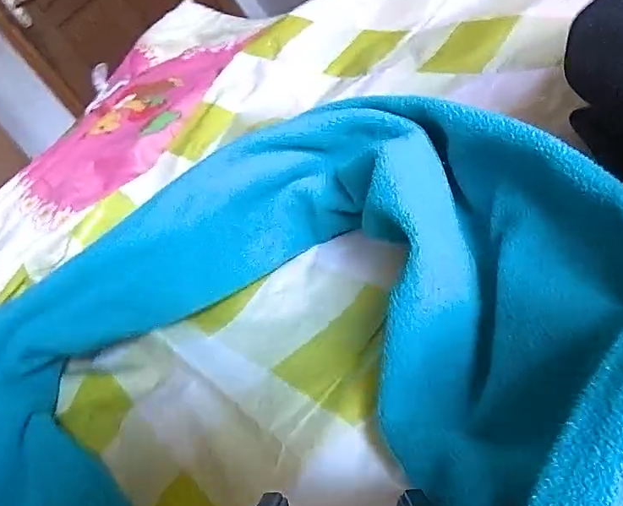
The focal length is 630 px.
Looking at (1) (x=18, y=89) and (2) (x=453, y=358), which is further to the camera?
(1) (x=18, y=89)

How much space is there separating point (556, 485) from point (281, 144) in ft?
0.662

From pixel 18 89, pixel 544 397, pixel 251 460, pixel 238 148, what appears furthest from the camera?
pixel 18 89

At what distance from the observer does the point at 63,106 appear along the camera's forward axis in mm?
2558

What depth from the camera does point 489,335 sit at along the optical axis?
0.176 metres

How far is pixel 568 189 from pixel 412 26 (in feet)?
1.064

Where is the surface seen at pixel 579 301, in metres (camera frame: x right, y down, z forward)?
(0.065, 0.011, 0.145)

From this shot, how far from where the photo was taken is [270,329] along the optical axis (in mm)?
259

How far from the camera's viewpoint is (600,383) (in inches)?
4.07

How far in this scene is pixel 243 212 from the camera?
0.279 metres

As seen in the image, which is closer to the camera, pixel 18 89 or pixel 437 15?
pixel 437 15

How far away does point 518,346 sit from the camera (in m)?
0.156

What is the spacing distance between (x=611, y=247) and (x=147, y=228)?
0.671 feet

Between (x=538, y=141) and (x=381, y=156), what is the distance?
0.061m

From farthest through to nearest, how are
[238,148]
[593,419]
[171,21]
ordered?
1. [171,21]
2. [238,148]
3. [593,419]

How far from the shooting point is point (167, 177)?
505 mm

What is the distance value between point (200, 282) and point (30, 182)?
0.590 meters

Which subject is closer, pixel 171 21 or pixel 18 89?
pixel 171 21

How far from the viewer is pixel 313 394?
0.213 m

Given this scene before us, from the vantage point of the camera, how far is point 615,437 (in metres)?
0.096

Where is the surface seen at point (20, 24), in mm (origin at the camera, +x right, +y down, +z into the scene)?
(-1227, -1015, 2370)

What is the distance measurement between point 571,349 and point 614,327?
0.50 inches

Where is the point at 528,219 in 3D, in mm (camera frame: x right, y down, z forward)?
(65, -12, 183)
